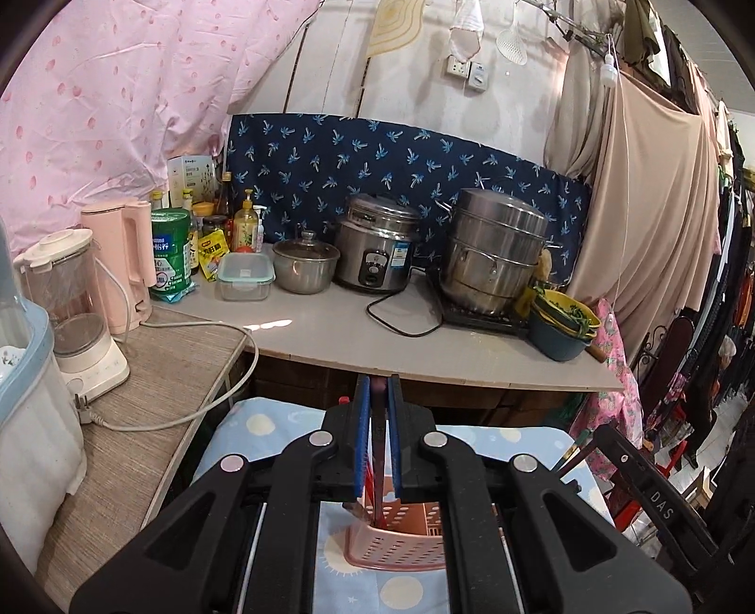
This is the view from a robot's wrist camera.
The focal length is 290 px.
1. Does the steel pot at x=302, y=263 measure narrower than 30 cm?
yes
2. The pink perforated utensil basket at x=410, y=544 stays put; to reach it, must the steel pot at x=302, y=263 move farther from the camera or closer to it?
closer
3. From the camera's viewpoint, does the rice cooker sit closer or farther than the pink perforated utensil basket at x=410, y=544?
farther
4. To be placed on the pink perforated utensil basket at x=410, y=544, does the steel pot at x=302, y=263 have to go down or up in the frame?
down
